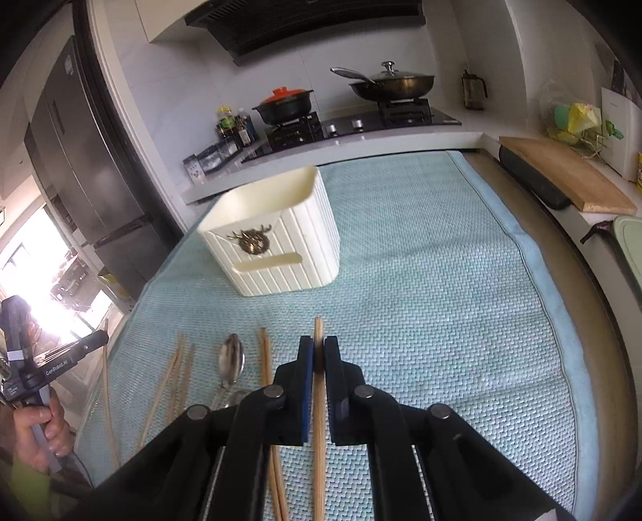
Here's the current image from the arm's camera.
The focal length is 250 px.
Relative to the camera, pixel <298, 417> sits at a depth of 6.8 centimeters.
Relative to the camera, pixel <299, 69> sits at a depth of 83.1 centimeters.
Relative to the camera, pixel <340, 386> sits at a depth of 8.2 centimeters.
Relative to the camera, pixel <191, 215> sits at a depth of 85.4 centimeters.
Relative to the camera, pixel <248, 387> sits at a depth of 26.0 centimeters.
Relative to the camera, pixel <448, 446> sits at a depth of 4.9 centimeters.
